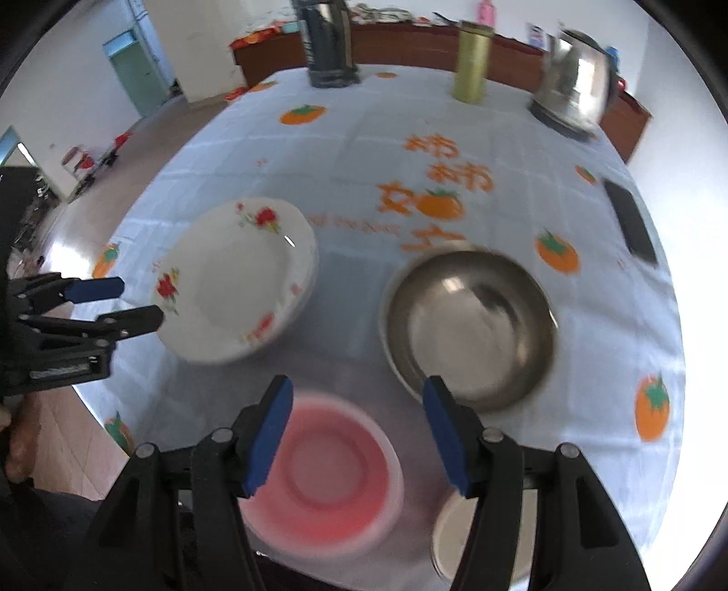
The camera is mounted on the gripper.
Range to the steel bowl at [469, 328]? Use a full sentence.

Looking through the camera, the steel bowl at [469, 328] is about 20.2 centimetres away.

please estimate depth for the pink bowl at [328, 473]
Use a full sentence.

The camera depth at the pink bowl at [328, 473] is 19.3 centimetres.

From the camera's point of view, which is nearer: the small white dish at [455, 532] or the point at [361, 163]? Use a full sentence.

Of the small white dish at [455, 532] and the point at [361, 163], the camera is closer to the small white dish at [455, 532].

Tell me if the point at [297, 206] is farther away than the point at [549, 343]. Answer yes or no.

yes

Tell me how far into the scene the point at [480, 167] sits, measured from the camera. Use a full sentence.

From where the picture was taken, the point at [480, 167] is about 31.4 centimetres away.

depth of the point at [459, 92]
Use a full sentence.

From the lens, the point at [459, 92] is about 40.0 centimetres away.

From the camera, how far is the point at [209, 332]? Use a full sentence.

Looking through the camera, the point at [209, 332] is about 24.6 centimetres away.

